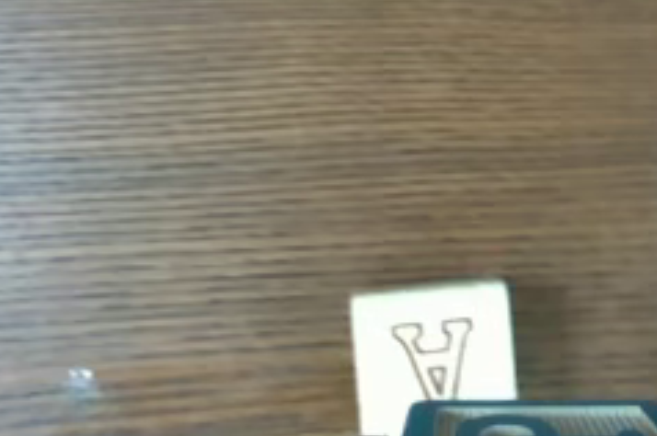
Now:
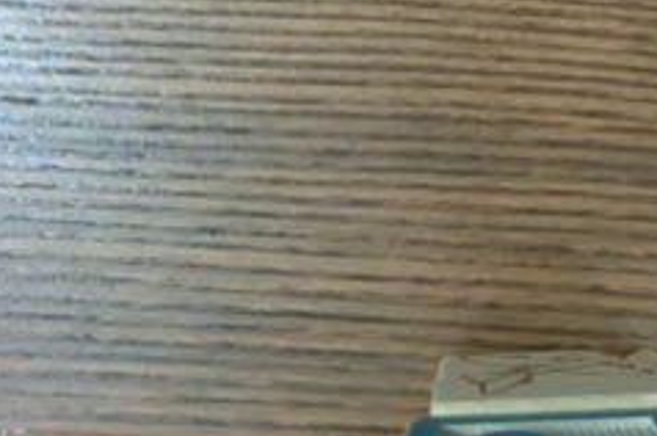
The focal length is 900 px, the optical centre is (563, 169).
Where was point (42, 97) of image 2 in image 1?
[82, 155]
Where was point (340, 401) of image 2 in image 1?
[293, 329]
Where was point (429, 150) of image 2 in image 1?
[334, 163]
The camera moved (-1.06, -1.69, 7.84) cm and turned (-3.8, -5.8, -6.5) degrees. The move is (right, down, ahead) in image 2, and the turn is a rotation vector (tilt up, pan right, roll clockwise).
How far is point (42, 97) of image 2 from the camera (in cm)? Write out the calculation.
Same point in image 1: (82, 155)
Lens distortion: small
With the camera's turn undone = (82, 155) rotated by (3.8, 5.8, 6.5) degrees = (199, 50)
Disparity in x = 199 − 42 = 157 px
Pixels from centre = 199 − 563 = -364 px
Depth = (focal length × move right − pixels from centre × move ahead) / disparity = (900 × (-1.06) − (-364) × 7.84) / 157 = (-954 − (-2853.76)) / 157 = 1899.76 / 157 = 12.1 cm
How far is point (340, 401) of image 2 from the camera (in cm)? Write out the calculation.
Same point in image 1: (293, 329)
Lens distortion: small
With the camera's turn undone = (293, 329) rotated by (3.8, 5.8, 6.5) degrees = (379, 240)
Disparity in y = 240 − 401 = -161 px
Pixels from centre = 240 − 169 = 71 px
Depth = (focal length × move down − pixels from centre × move ahead) / disparity = (900 × (-1.69) − 71 × 7.84) / (-161) = (-1521 − 556.64) / (-161) = -2077.64 / (-161) = 12.9 cm
